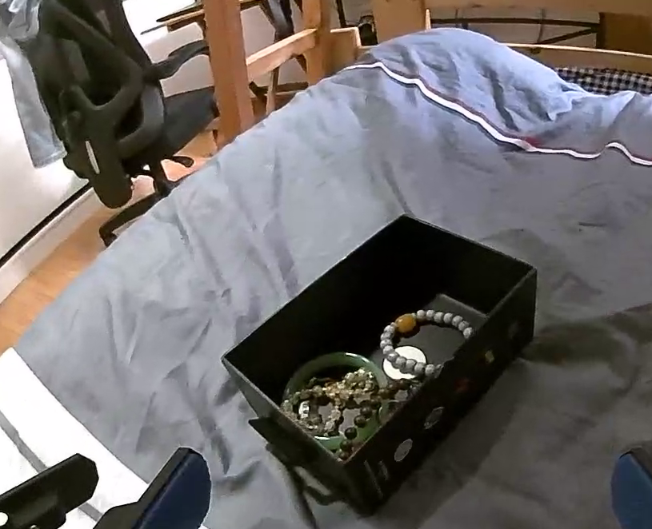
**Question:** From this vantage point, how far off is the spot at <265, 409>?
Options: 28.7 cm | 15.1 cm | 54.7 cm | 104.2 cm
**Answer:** 28.7 cm

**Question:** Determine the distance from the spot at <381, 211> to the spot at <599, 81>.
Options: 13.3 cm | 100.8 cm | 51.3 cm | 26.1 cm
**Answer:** 51.3 cm

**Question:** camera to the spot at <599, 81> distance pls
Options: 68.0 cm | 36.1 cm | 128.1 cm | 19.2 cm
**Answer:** 68.0 cm

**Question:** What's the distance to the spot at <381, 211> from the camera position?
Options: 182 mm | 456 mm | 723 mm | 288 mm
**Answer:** 456 mm

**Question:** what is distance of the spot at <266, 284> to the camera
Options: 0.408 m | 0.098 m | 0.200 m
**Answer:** 0.408 m

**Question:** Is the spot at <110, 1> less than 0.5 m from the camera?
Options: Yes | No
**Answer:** No

